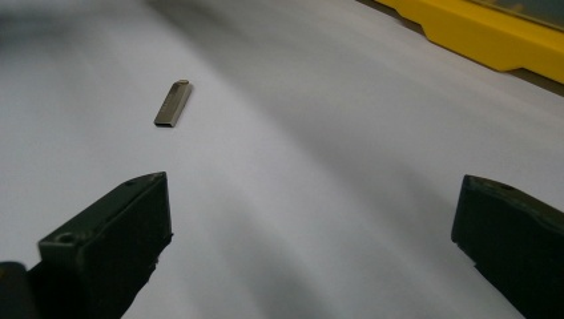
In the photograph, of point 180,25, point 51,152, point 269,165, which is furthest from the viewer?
point 180,25

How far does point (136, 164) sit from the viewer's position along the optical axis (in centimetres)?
16.8

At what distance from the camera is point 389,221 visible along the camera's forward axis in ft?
0.430

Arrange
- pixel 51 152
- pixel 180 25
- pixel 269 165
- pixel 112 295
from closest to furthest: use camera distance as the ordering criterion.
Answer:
1. pixel 112 295
2. pixel 269 165
3. pixel 51 152
4. pixel 180 25

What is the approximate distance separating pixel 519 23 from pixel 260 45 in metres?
0.159

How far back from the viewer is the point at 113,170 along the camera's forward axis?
0.168 metres

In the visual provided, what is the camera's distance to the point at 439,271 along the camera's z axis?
11.7 cm

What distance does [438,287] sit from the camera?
0.114 m

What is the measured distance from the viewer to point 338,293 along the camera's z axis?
11.8cm

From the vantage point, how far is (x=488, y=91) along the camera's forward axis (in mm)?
161

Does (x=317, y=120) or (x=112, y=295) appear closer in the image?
(x=112, y=295)

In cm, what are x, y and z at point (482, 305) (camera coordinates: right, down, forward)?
(7.6, 5.6, 10.9)

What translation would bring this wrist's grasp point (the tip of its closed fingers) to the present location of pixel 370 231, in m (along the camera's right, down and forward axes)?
(0.031, 0.026, 0.017)

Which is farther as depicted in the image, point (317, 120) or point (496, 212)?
point (317, 120)

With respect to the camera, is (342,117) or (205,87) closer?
(342,117)

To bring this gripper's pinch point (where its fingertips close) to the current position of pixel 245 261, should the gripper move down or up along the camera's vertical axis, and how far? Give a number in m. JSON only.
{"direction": "down", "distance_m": 0.039}

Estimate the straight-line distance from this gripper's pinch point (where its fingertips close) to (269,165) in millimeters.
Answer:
46

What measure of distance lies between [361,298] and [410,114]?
0.100 metres

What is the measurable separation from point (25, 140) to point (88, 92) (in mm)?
50

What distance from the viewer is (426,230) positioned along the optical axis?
0.415 feet

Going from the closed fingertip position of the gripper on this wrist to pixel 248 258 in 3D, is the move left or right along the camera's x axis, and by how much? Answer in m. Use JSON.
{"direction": "left", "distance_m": 0.024}

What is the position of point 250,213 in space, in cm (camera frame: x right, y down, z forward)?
(-1.5, 2.7, 14.2)

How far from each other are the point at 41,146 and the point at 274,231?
6.53 inches

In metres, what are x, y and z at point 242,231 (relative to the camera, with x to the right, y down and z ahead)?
(-0.018, 0.035, 0.138)

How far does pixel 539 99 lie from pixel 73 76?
309mm

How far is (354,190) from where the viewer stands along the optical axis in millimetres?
141

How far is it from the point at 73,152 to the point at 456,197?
0.712ft
